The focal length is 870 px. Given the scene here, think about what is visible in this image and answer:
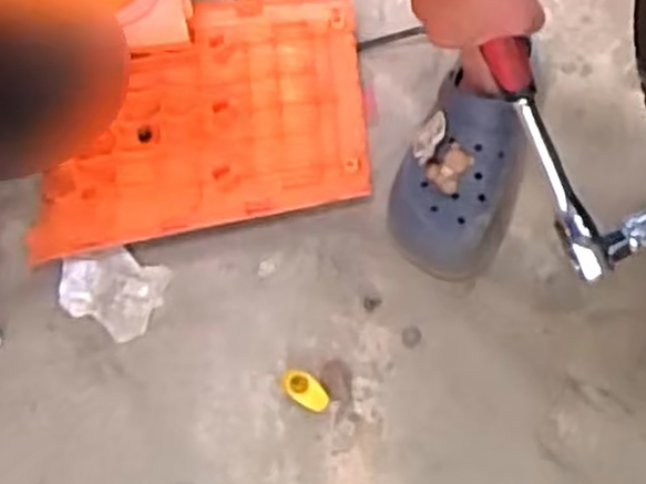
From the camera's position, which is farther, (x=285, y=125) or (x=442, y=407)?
(x=285, y=125)

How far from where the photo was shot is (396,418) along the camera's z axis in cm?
78.0

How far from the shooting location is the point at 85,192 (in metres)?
0.915

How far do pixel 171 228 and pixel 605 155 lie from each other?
16.94 inches

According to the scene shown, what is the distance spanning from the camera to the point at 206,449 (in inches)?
31.71

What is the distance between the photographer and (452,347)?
79.1cm

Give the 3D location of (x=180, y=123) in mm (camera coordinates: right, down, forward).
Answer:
(-140, -122, 930)

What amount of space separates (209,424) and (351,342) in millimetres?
139

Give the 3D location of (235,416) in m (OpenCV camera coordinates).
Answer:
(-0.071, 0.152, 0.811)

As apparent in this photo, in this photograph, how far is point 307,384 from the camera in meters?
0.798

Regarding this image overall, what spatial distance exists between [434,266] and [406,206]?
66mm

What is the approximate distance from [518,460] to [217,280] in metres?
0.326

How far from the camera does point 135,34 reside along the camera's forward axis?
3.065ft

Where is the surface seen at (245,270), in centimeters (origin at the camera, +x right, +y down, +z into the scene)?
(-6.9, 2.6, 86.5)

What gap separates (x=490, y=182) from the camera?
785 millimetres

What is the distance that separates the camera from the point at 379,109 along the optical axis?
0.893m

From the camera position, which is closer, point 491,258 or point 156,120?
point 491,258

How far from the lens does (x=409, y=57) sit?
913 mm

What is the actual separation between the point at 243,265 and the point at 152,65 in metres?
0.242

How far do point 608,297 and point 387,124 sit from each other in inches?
11.15
